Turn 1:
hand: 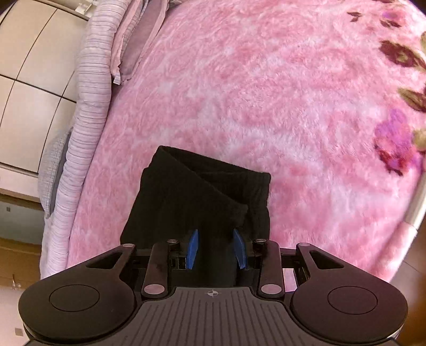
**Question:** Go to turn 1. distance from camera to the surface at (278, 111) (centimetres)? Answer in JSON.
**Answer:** {"answer_cm": 21.6}

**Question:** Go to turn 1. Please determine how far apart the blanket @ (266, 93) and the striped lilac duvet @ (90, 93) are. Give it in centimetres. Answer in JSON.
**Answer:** {"answer_cm": 63.8}

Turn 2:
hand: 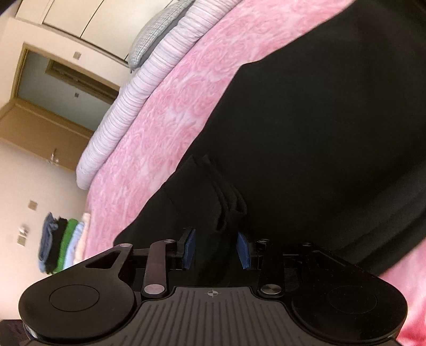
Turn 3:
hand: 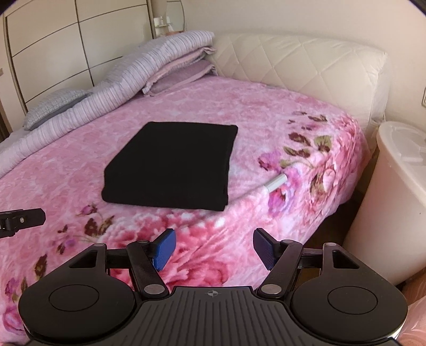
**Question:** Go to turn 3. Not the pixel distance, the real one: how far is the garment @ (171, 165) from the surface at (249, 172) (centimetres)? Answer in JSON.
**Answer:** {"answer_cm": 15.2}

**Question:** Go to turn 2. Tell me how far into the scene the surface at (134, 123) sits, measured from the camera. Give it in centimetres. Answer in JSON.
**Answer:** {"answer_cm": 75.8}

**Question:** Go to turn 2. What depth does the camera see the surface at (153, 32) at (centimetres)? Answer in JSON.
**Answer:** {"answer_cm": 59.9}

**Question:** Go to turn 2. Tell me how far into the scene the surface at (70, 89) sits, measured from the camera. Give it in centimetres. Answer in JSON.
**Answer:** {"answer_cm": 245.7}

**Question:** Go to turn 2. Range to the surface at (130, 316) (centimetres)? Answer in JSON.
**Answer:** {"answer_cm": 4.5}

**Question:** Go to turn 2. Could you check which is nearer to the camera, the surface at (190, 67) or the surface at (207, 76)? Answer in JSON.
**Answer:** {"answer": "surface at (207, 76)"}

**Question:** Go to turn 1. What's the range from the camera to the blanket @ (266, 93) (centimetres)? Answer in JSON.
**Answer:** {"answer_cm": 23.3}

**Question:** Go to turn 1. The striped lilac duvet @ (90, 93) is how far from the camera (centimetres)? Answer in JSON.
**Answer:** {"answer_cm": 56.0}

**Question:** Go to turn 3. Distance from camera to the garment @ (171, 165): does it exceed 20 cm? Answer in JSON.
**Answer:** {"answer": true}

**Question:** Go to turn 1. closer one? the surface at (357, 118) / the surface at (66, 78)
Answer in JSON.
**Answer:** {"answer": "surface at (357, 118)"}

